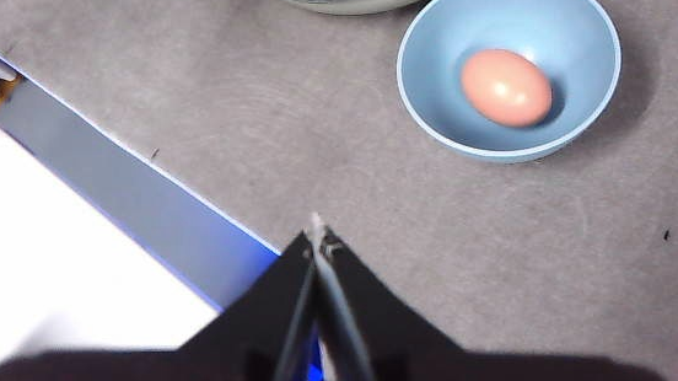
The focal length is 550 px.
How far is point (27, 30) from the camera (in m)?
0.545
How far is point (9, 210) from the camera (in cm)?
46.0
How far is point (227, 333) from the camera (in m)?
0.083
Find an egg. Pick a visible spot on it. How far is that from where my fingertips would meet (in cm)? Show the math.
Where the fingertips would meet: pixel (317, 242), depth ≈ 13.4 cm
Egg: pixel (502, 85), depth ≈ 33.3 cm
Ahead = object depth − fingertip depth = 33.3 − 13.4 = 19.9 cm
Right of the fingertips ≈ 11.1 cm
Down from the fingertips ≈ -5.6 cm
Total distance = √(ahead² + right² + down²) = √(19.9² + 11.1² + (-5.6)²) = 23.5 cm
